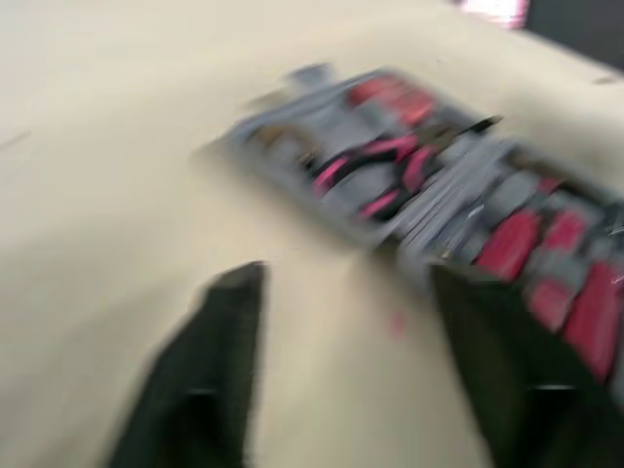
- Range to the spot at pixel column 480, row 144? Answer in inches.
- about 11.5 inches
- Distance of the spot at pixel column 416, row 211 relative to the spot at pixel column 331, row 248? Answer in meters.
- about 0.052 meters
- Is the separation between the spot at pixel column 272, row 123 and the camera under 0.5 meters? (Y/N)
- Y
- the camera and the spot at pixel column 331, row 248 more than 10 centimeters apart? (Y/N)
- Y
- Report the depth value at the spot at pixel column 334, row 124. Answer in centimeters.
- about 27.5 centimeters
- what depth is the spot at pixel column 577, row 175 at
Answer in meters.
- about 0.291 meters
